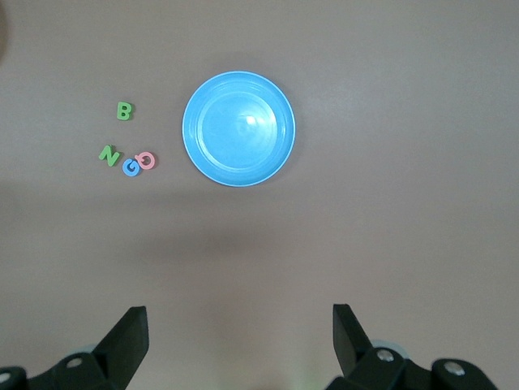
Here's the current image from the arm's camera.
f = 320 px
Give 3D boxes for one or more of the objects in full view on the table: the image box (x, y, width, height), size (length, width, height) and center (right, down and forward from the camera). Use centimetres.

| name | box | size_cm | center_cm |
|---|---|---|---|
| blue plate | [182, 72, 113, 115] | [19.3, 19.3, 1.8] | [-3.7, -11.5, 56.2] |

